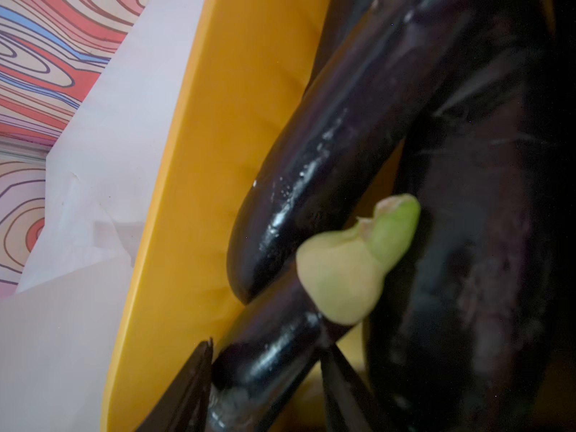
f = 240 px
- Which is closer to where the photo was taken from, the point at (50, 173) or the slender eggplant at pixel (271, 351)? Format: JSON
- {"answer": "slender eggplant at pixel (271, 351)"}
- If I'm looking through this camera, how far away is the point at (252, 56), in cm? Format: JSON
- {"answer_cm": 9.8}
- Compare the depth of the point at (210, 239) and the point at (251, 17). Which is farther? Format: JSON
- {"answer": "point at (210, 239)"}
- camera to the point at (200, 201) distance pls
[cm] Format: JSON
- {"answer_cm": 10.7}
